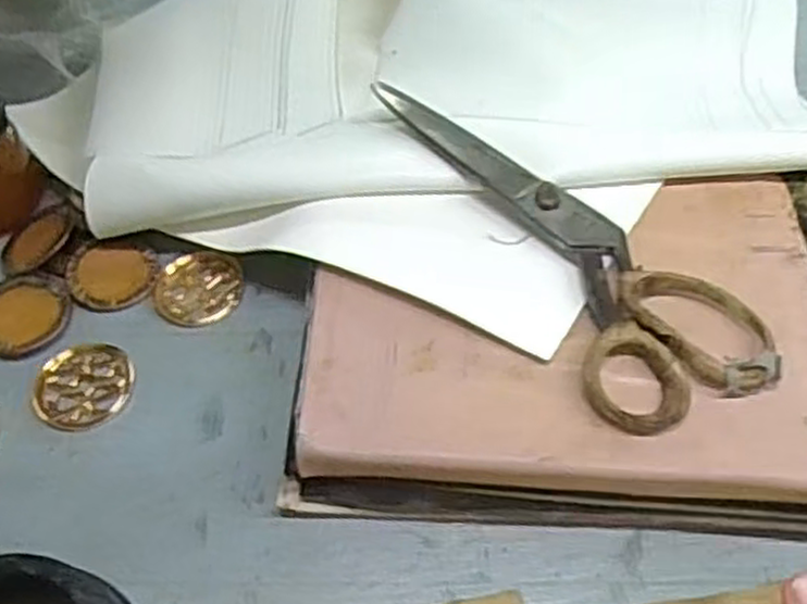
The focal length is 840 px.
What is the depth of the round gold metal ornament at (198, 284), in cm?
44.0
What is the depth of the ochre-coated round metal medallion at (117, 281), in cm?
44.3
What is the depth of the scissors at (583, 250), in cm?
39.0
